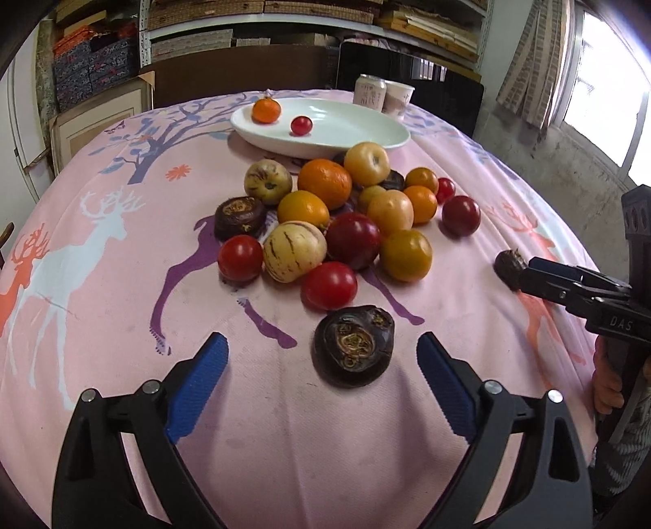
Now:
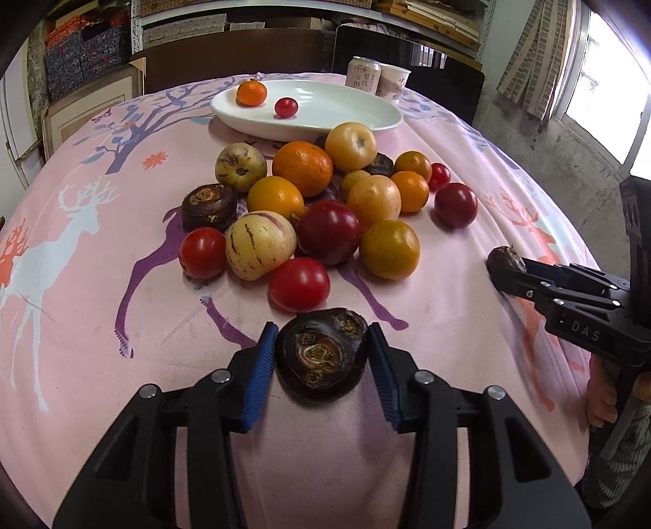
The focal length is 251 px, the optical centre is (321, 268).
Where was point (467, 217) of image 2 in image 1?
[471, 226]
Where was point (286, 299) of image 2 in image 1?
[320, 298]
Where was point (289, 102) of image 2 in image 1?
[305, 120]
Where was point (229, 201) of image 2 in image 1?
[260, 212]
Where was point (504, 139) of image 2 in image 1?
[504, 150]
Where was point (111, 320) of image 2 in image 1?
[146, 320]
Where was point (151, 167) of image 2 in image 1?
[175, 178]
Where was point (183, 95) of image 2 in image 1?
[197, 110]
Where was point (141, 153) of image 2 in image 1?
[163, 165]
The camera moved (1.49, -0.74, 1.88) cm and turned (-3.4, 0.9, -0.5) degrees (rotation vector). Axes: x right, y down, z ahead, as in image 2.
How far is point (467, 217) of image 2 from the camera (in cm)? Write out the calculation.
Same point in image 1: (471, 226)
Lens distortion: too large to triangulate
Depth ≈ 18.6 cm
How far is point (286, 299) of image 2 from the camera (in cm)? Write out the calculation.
Same point in image 1: (320, 298)
Lens distortion: small
Without the rotation = (320, 298) rotated by (3.4, -0.9, 0.5) degrees = (316, 283)
Disparity in x = 316 − 286 = 30 px
Pixels from centre = 316 − 321 = -5 px
Depth = (focal length × move right − pixels from centre × move ahead) ÷ disparity = (251 × 1.49 − (-5) × 1.88) ÷ 30 = (373.99 − (-9.4)) ÷ 30 = 383.39 ÷ 30 = 12.8 cm
